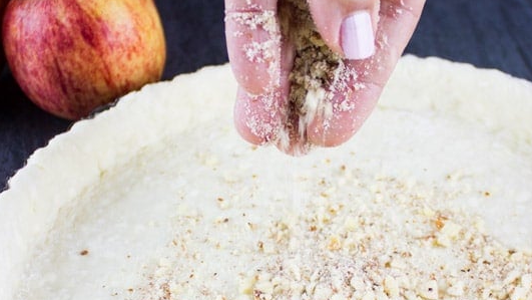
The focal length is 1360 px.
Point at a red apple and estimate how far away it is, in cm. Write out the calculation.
Position in the image: (84, 40)
Opposite edges: (10, 64), (158, 16)
Size in pixels = sqrt((158 - 10)**2 + (64 - 16)**2) = 156 px
Real size ~ 6.8 cm
Depth = focal length * real size / size in pixels = 1360 * 6.8 / 156 = 59.3 cm
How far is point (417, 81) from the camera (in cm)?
60.1
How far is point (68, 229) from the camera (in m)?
0.543
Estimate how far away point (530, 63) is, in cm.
68.0
